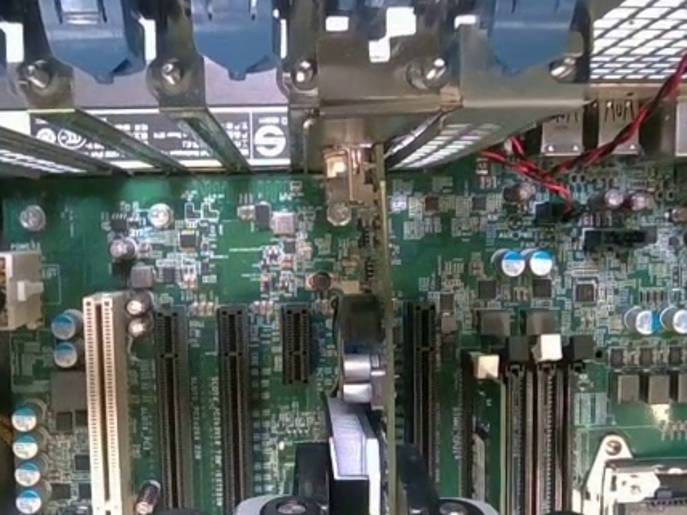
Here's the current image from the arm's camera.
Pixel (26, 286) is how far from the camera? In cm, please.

18.5 centimetres

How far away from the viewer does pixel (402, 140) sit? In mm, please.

139 millimetres

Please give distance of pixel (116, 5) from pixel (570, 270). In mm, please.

175 millimetres

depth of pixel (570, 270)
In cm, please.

21.6 centimetres

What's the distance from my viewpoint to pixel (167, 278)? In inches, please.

8.1 inches

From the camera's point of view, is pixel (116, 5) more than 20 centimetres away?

No

